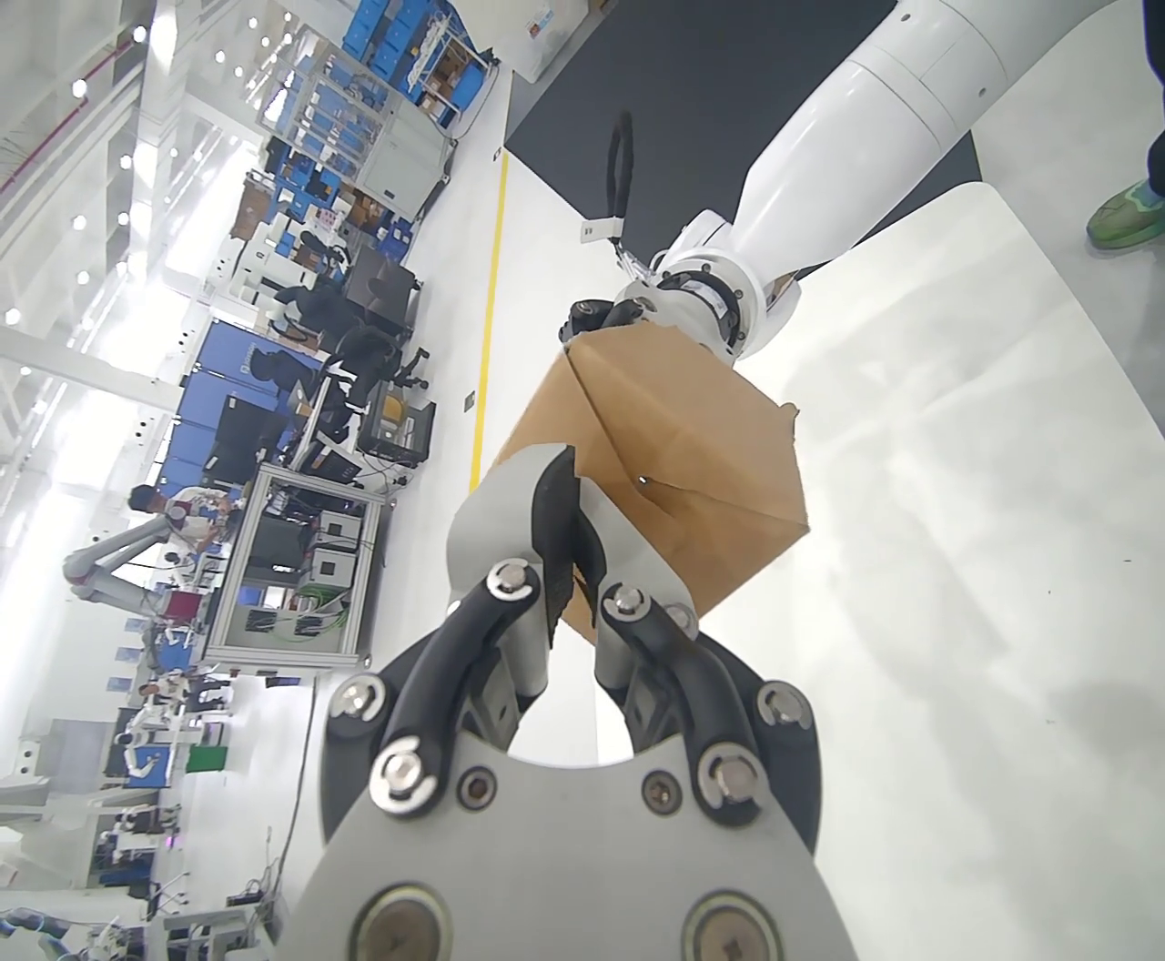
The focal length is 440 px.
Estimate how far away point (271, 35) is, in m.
4.96
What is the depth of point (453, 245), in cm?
400.5
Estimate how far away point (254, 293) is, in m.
3.70
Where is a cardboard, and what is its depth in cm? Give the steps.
Location: (677, 439)
Edge pixels: (552, 364), (791, 545)
Size in pixels = sqrt((791 - 552)**2 + (545 - 364)**2) = 300 px
True size ~ 10.6 cm
Depth = focal length * true size / size in pixels = 440 * 10.6 / 300 = 15.5 cm
